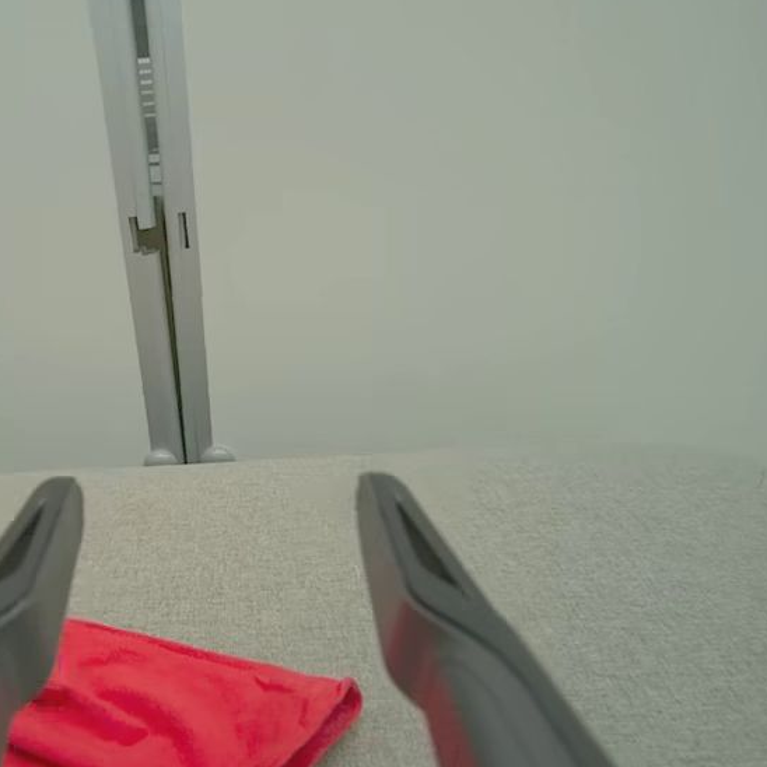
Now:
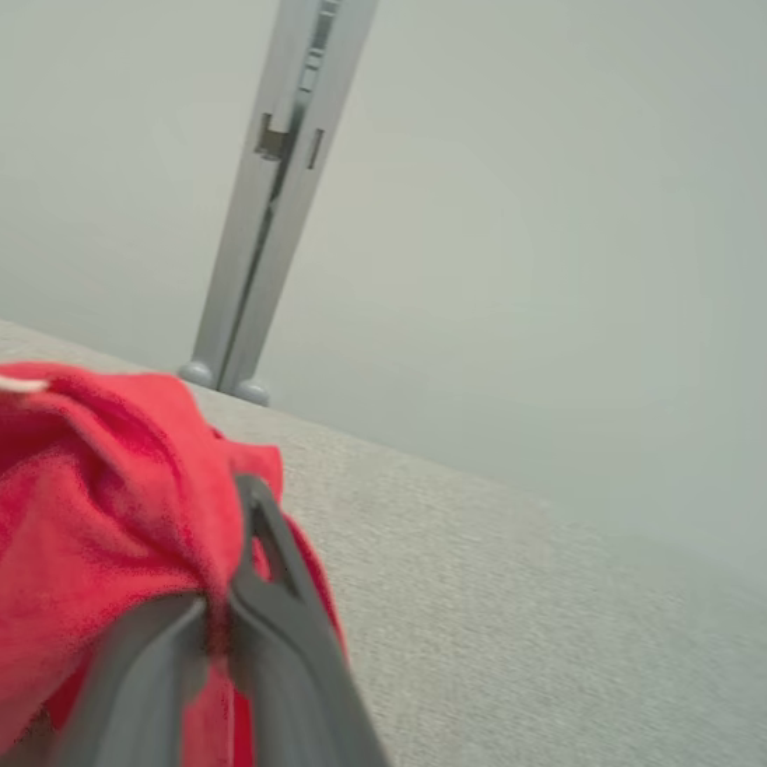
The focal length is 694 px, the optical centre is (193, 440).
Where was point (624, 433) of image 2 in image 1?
[560, 364]
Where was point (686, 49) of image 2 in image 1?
[455, 32]
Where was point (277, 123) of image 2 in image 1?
[144, 221]
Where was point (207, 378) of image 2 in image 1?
[172, 459]
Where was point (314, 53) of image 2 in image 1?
[152, 152]
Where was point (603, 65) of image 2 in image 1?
[393, 70]
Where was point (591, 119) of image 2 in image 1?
[403, 117]
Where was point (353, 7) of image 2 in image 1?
[168, 105]
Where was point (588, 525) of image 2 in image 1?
[537, 454]
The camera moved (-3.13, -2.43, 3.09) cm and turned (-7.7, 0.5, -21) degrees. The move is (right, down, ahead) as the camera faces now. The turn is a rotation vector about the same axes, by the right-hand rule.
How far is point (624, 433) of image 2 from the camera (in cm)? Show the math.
Match in image 1: (560, 364)
Lens distortion: small
With the camera's turn undone = (560, 364) rotated by (7.7, -0.5, 21) degrees = (576, 408)
Parallax in x = 576 - 624 = -48 px
Pixels from centre = 576 - 193 = 383 px
Depth = (focal length * move right - pixels from centre * move ahead) / parallax = (694 * (-3.13) - 383 * 3.09) / (-48) = (-2172.22 - 1183.47) / (-48) = -3355.69 / (-48) = 69.9 cm
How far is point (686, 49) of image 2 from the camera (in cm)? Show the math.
Match in image 1: (455, 32)
Lens distortion: too large to triangulate
Estimated depth: about 52.6 cm
